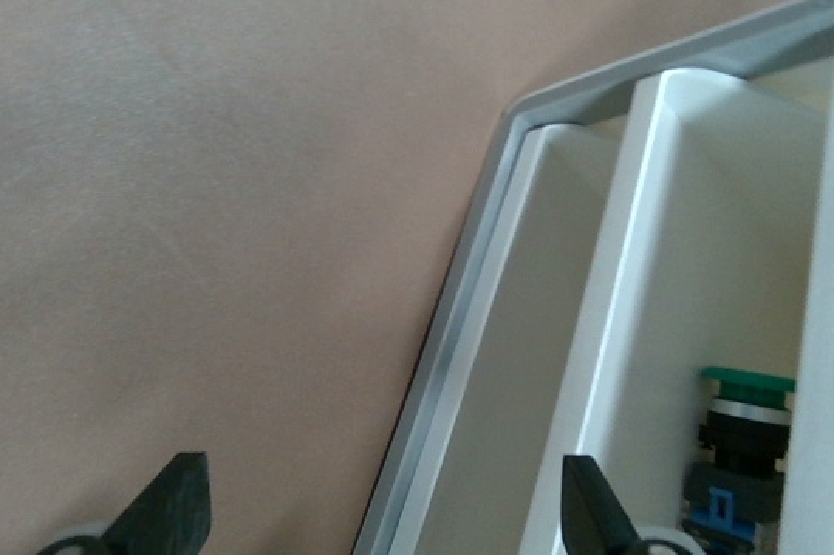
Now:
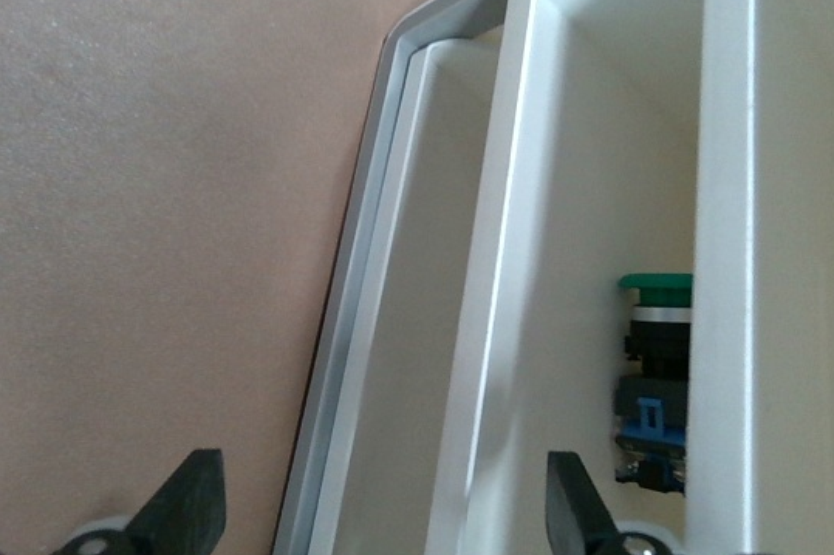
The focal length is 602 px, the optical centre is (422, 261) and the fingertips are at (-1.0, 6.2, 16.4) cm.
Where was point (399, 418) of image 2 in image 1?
[481, 469]
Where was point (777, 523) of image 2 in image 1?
out of view
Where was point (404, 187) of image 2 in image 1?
[509, 254]
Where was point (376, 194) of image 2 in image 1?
[481, 255]
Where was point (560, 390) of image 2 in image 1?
[643, 467]
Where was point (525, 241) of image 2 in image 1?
[628, 324]
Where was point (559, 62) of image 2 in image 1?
[672, 164]
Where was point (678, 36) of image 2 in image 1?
[787, 156]
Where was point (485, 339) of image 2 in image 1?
[584, 410]
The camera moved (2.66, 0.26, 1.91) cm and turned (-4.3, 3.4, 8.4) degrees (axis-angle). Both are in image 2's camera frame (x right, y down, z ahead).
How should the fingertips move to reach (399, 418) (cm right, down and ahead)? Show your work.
In image 1: (481, 469)
Lens distortion: small
With the camera's turn undone = (481, 469) rotated by (4.3, -3.4, -8.4) degrees = (470, 411)
Disparity in x = 470 − 399 = 71 px
Pixels from centre = 470 − 422 = 48 px
Depth = (focal length × move right − pixels from centre × move ahead) / disparity = (602 × 2.66 − 48 × 1.91) / 71 = (1601.32 − 91.68) / 71 = 1509.64 / 71 = 21.3 cm
Right of the camera = (x − centre x) × depth / focal length = (399 − 422) × 21.3 / 602 = -0.8 cm
Down from the camera = (y − centre y) × depth / focal length = (418 − 261) × 21.3 / 602 = 5.6 cm
Offset = (right, down, depth) − fingertips = (-0.8, 5.6, 21.3) − (-1.0, 6.2, 16.4) = (0.2, -0.6, 4.9) cm
Between the fingers? no
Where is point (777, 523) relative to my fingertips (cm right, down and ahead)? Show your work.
In image 1: out of view, so can't triangulate
Depth ≈ 16.0 cm
Right of the camera ≈ 9.6 cm
Down from the camera ≈ 7.1 cm
Offset = (right, down, depth) − fingertips = (9.6, 7.1, 16.0) − (-1.0, 6.2, 16.4) = (10.6, 0.9, -0.4) cm
Between the fingers? no
